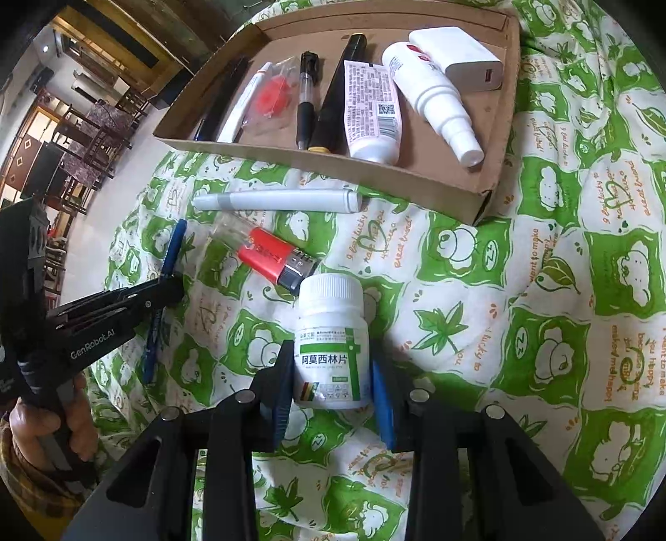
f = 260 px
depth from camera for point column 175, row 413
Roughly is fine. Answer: The depth is 6 centimetres.
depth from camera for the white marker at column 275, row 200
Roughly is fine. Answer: The depth is 15 centimetres.
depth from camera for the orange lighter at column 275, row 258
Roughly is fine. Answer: The depth is 14 centimetres.
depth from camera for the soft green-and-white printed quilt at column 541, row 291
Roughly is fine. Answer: The depth is 9 centimetres.
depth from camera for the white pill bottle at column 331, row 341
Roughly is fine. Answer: The depth is 10 centimetres.
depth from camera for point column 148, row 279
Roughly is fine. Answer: The depth is 18 centimetres.
